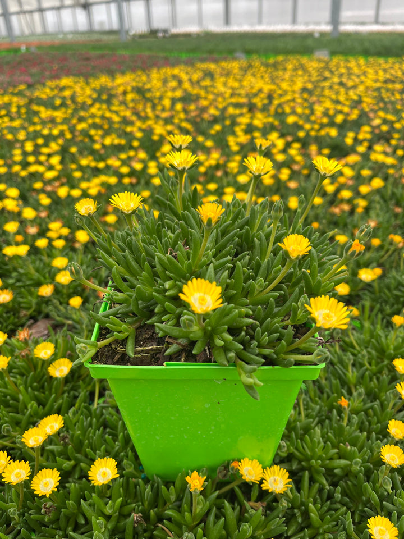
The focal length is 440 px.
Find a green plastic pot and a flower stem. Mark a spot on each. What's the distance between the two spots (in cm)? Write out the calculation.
Green plastic pot: at (201, 413), depth ~ 22.7 cm
Flower stem: at (312, 199), depth ~ 23.3 cm
Difference across the image ~ 12.6 cm
Depth difference = 23.3 - 22.7 = 0.6 cm
Total distance = sqrt(difference across the image**2 + depth difference**2) = sqrt(12.6**2 + 0.6**2) = 12.6 cm
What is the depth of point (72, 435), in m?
0.280
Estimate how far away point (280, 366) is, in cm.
19.8
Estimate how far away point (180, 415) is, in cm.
22.8
